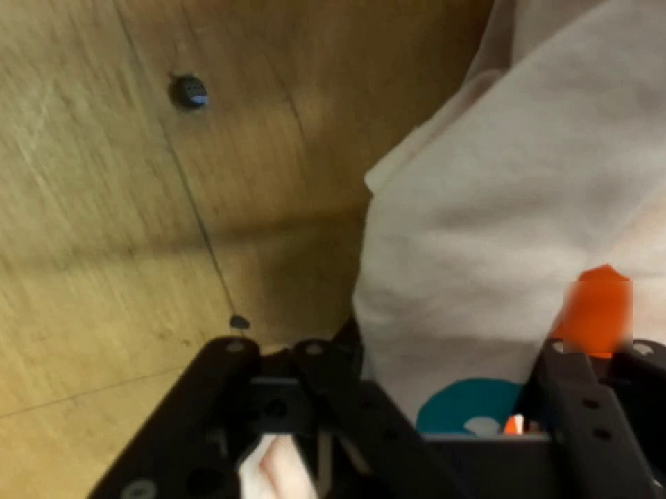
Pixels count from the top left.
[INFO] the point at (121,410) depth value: 17 cm.
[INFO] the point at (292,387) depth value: 12 cm.
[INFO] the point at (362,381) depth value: 10 cm.
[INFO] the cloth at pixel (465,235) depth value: 12 cm.
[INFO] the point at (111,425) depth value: 17 cm.
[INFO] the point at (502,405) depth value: 13 cm.
